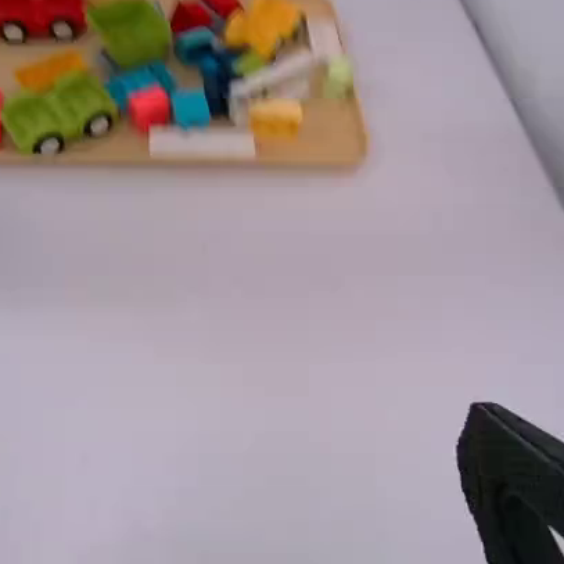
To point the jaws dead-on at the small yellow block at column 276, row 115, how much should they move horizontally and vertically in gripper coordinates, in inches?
right: 1.8, then down: 1.7
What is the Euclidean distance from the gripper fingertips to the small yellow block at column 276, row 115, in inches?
16.8
